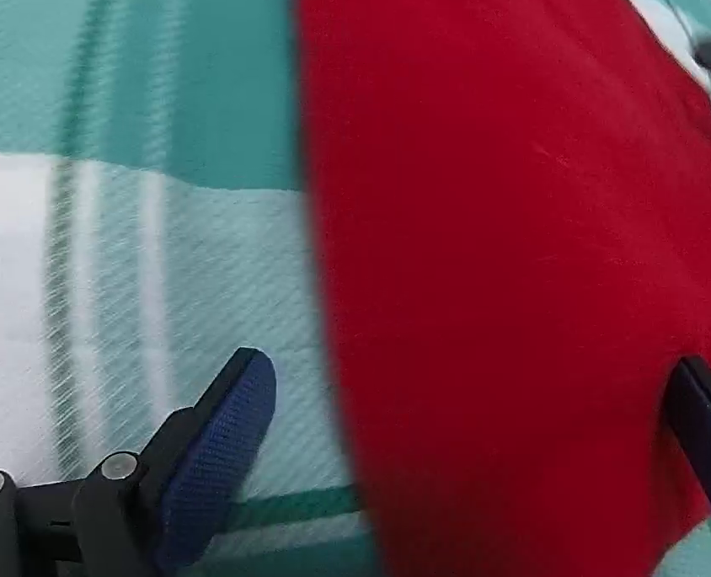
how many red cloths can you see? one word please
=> one
Report the depth value at the spot at pixel (290, 574). Use cm.
=> 8 centimetres
The folded red garment near (492, 164) is how far from the camera? Use cm.
=> 10 centimetres
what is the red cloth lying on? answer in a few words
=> a teal and white patterned cloth
Does the spot at pixel (166, 226) lie beyond 20 centimetres of the camera?
=> no
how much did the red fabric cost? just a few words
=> can't tell from the photo
